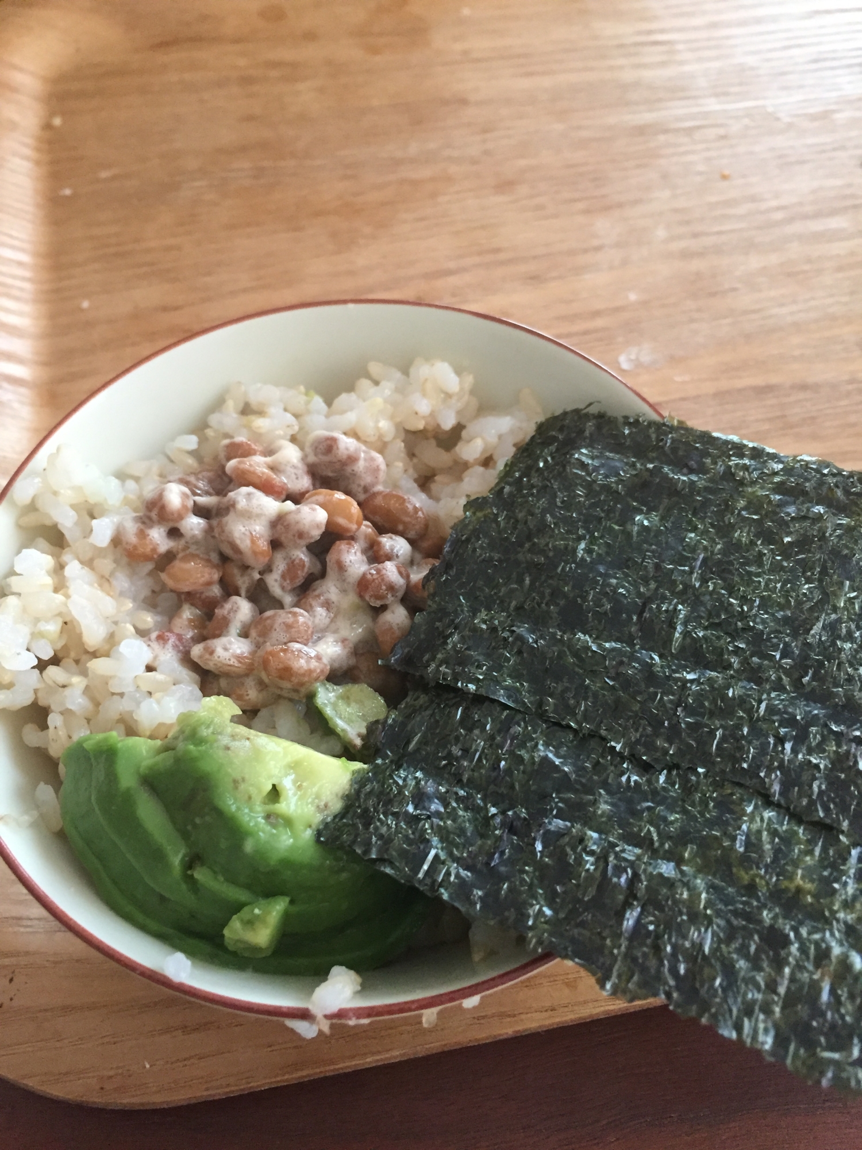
Q1. From the viewpoint of this shot, is the spot at 383,792 under 11 cm away?
A1. no

Q2. I'd like to know which is nearer the camera: the sliced avocado at 229,847 or the spot at 648,564.
A2. The sliced avocado at 229,847 is closest.

Q3. In the actual world, the spot at 95,857 is how far from the sliced avocado at 229,847?
A3. 2.8 cm or so.

Q4. Find the distance between the spot at 827,880 and the spot at 648,564.
A4. The distance is about 6.4 cm.

Q5. Taking 8 cm as the threshold, is the spot at 827,880 beyond it from the camera?
A5. yes

Q6. From the camera, how far is the spot at 95,857?
A6. 20.2 cm or so.

